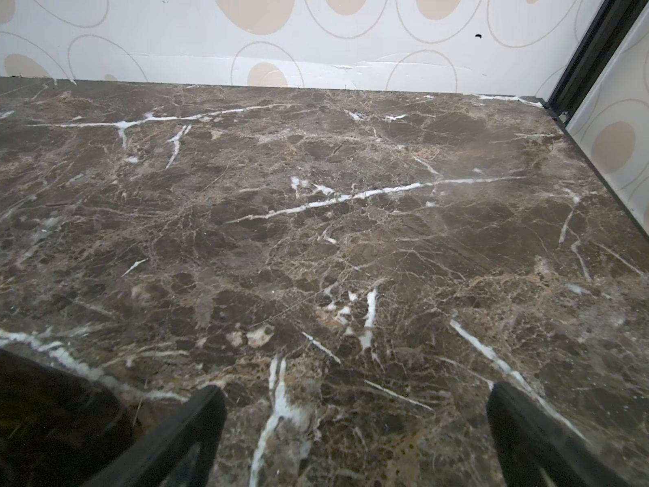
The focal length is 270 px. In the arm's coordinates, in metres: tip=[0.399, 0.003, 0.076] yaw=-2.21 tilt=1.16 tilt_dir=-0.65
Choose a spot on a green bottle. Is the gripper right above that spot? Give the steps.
Green bottle: at (32, 422)
Where the gripper would land: (355, 427)
Error right in the image ≈ -0.167 m
Error up in the image ≈ 0.000 m
Image right, in the arm's axes = (cos(yaw), sin(yaw)) = (cos(-2.21), sin(-2.21)) = (-0.597, -0.803)
Image up, in the arm's axes = (-sin(yaw), cos(yaw)) = (0.803, -0.597)
Move = error right · image right + error up · image up = -0.167 · (-0.597, -0.803) + 0.000 · (0.803, -0.597) = (0.100, 0.134) m
Target = tip + move = (0.399, 0.003) + (0.100, 0.134) = (0.499, 0.137) m
Length of the move = √(0.100² + 0.134²) = 0.167 m
Lined up (within 0.02 m)? 0.167 ≥ 0.02, so no
